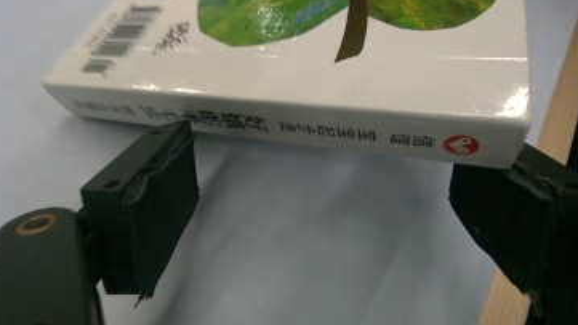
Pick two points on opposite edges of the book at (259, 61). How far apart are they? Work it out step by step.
Real size ≈ 12.1 cm
Opposite edges: (58, 61), (527, 61)
Apparent size = 527 - 58 = 469 px
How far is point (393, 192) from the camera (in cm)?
12.1
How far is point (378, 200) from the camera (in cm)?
11.9
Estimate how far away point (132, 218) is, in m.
0.066
